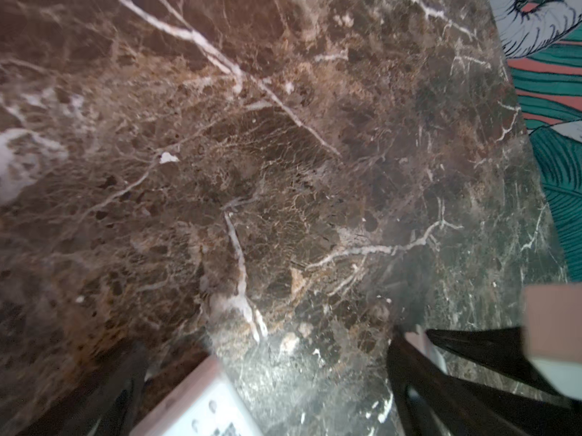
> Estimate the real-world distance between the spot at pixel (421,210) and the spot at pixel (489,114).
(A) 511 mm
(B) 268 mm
(B)
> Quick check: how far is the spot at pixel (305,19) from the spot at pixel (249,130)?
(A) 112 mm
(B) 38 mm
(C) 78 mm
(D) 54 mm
(A)
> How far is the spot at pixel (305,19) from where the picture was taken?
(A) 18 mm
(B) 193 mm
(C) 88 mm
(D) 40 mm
(B)
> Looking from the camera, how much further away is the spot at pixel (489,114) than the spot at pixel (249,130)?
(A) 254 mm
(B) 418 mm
(A)
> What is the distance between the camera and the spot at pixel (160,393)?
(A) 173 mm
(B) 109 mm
(B)
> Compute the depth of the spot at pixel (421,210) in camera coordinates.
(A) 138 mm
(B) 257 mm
(B)
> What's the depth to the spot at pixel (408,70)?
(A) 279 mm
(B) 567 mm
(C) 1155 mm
(A)
